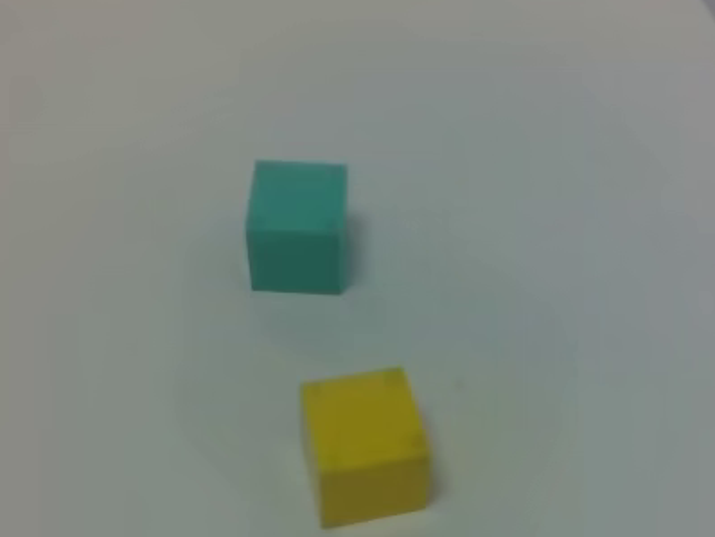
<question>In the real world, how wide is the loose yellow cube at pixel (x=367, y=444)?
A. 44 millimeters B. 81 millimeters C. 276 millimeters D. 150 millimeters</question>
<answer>A.</answer>
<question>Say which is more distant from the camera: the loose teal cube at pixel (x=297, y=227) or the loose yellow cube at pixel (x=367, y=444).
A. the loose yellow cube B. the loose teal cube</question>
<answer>B.</answer>
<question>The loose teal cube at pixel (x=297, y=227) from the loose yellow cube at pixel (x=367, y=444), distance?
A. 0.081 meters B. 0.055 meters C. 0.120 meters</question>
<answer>C.</answer>
